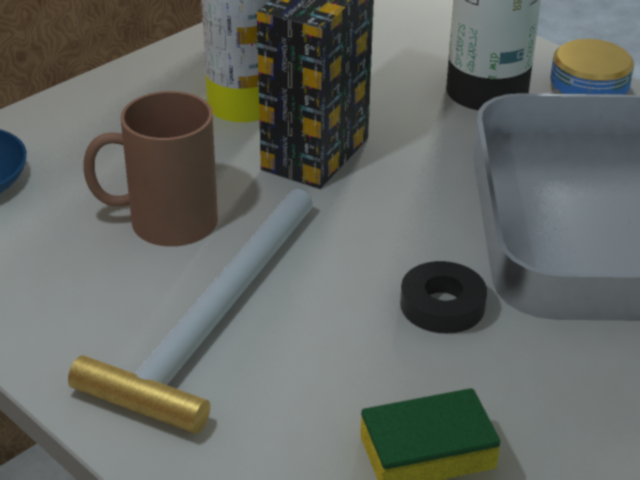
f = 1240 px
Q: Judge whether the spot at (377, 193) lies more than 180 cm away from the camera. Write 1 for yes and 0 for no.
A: 0
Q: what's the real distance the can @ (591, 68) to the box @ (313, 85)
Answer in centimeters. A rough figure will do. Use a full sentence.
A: The estimated distance from the box @ (313, 85) to the can @ (591, 68) is 34 cm.
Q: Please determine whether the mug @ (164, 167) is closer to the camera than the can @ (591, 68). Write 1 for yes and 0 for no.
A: 1
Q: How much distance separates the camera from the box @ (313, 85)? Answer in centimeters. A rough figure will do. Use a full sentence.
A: The camera is separated from the box @ (313, 85) by 111 cm.
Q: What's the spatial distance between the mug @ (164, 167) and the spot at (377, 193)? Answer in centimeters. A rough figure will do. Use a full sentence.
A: Between the mug @ (164, 167) and the spot at (377, 193), the distance is 22 cm.
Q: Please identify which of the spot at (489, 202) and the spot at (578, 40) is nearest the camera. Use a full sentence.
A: Comparing how far the spot at (489, 202) and the spot at (578, 40) are from the camera, the nearer is the spot at (489, 202).
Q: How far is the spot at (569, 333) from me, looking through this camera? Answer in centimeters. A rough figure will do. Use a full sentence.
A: The spot at (569, 333) is at a depth of 102 cm.
